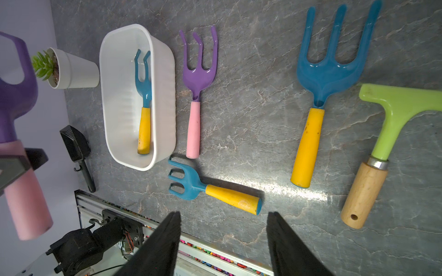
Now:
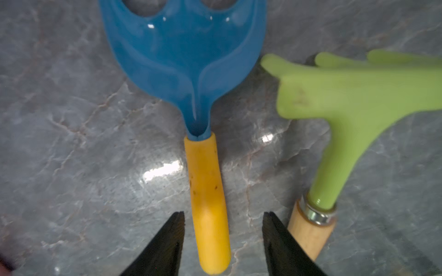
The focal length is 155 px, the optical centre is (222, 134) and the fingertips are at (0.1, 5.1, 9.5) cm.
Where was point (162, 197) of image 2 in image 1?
[282, 139]
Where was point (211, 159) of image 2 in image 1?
[320, 118]
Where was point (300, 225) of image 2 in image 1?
[362, 170]
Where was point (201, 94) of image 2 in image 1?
[324, 91]
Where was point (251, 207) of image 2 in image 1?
[330, 165]
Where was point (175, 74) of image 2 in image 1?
[316, 82]
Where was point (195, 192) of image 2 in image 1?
[307, 132]
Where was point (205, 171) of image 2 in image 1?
[316, 122]
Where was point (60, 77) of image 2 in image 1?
[270, 78]
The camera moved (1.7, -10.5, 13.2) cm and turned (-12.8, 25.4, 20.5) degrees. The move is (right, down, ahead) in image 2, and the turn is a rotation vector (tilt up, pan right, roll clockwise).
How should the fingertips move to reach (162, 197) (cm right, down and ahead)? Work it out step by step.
Match in image 1: (282, 139)
Lens distortion: small
With the camera's turn undone = (282, 139) rotated by (12.8, -25.4, -20.5) degrees = (204, 96)
Disparity in y = 96 - 197 = -101 px
Pixels from centre = 96 - 134 = -38 px
Depth = (focal length × move down - pixels from centre × move ahead) / disparity = (155 × (-10.5) - (-38) × 13.2) / (-101) = (-1627.5 - (-501.6)) / (-101) = -1125.9 / (-101) = 11.1 cm
Right of the camera ≈ -4.3 cm
Down from the camera ≈ 4.3 cm
From the fingertips = (right, down, depth) - fingertips = (-4.3, 4.3, 11.1) - (0.1, 5.1, 9.5) = (-4.4, -0.8, 1.6) cm
Between the fingers? no
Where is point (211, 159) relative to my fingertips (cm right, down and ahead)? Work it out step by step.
Match in image 1: (320, 118)
Lens distortion: small
With the camera's turn undone = (320, 118) rotated by (12.8, -25.4, -20.5) degrees = (229, 67)
Disparity in y = 67 - 159 = -92 px
Pixels from centre = 67 - 134 = -67 px
Depth = (focal length × move down - pixels from centre × move ahead) / disparity = (155 × (-10.5) - (-67) × 13.2) / (-92) = (-1627.5 - (-884.4)) / (-92) = -743.1 / (-92) = 8.1 cm
Right of the camera = (x - centre x) × depth / focal length = (211 - 222) × 8.1 / 155 = -0.6 cm
Down from the camera = (y - centre y) × depth / focal length = (159 - 134) × 8.1 / 155 = 1.3 cm
From the fingertips = (right, down, depth) - fingertips = (-0.6, 1.3, 8.1) - (0.1, 5.1, 9.5) = (-0.7, -3.8, -1.4) cm
Between the fingers? no
